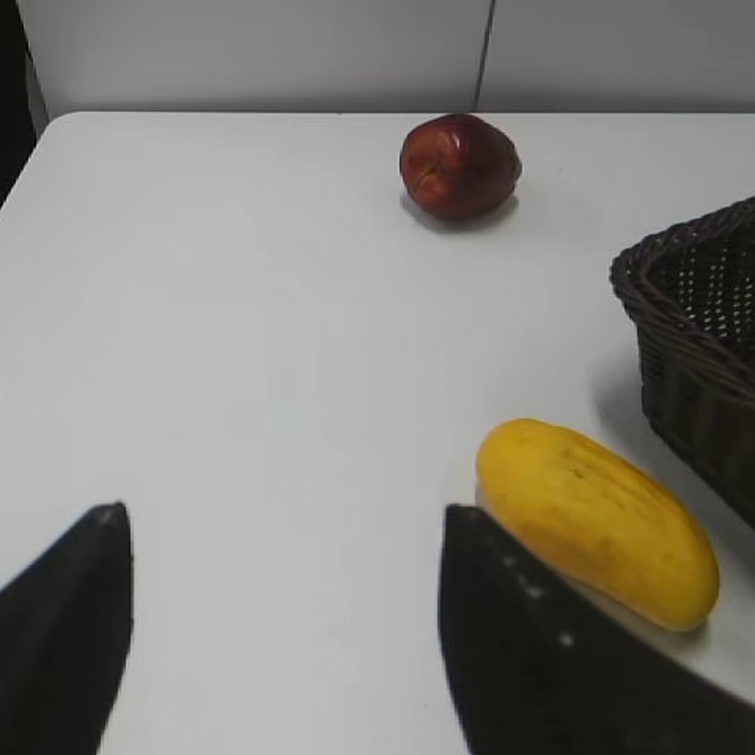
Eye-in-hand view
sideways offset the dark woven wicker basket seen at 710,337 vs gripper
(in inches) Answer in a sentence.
Centering the tool tip on the dark woven wicker basket seen at 710,337 calls for a sideways translation of 7.7 inches right.

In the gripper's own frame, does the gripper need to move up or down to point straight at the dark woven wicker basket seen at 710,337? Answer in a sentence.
In the gripper's own frame, pointing straight at the dark woven wicker basket seen at 710,337 requires the gripper to move down.

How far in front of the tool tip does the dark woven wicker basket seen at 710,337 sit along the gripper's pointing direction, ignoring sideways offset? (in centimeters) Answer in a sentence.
The along-axis distance from the fingertips to the dark woven wicker basket seen at 710,337 works out to 23.4 centimeters.

